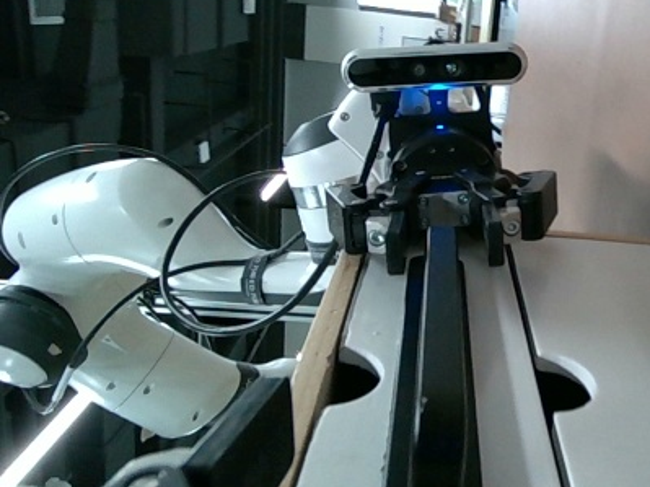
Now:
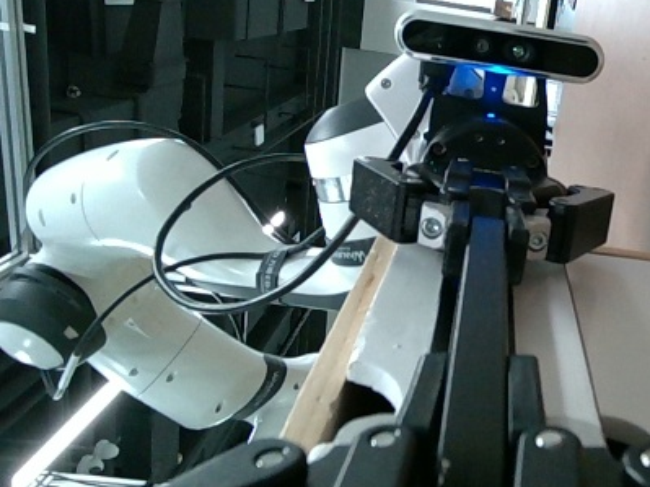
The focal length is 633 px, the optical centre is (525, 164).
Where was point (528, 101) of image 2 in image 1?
[475, 104]
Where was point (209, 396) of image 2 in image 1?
[185, 406]
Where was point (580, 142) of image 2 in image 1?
[529, 139]
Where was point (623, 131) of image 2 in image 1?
[565, 128]
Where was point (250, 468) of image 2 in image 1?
on the gripper
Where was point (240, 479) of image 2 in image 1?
on the gripper
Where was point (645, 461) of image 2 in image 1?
on the gripper
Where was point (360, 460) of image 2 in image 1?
on the gripper
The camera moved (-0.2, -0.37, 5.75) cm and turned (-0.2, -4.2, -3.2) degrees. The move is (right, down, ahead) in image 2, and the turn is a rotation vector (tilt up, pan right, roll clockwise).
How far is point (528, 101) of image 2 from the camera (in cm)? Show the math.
Same point in image 1: (475, 104)
Lens distortion: small
Without the rotation = (475, 104) rotated by (0.2, 4.2, 3.2) degrees = (525, 101)
Shift in x = 525 - 528 = -3 px, too small to triangulate
Depth by eye ≈ 32.7 cm
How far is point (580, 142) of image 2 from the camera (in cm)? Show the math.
Same point in image 1: (529, 139)
Lens distortion: small
Without the rotation = (529, 139) rotated by (0.2, 4.2, 3.2) degrees = (577, 138)
Shift in y = 138 - 142 = -4 px, too small to triangulate
Depth by eye ≈ 99.2 cm
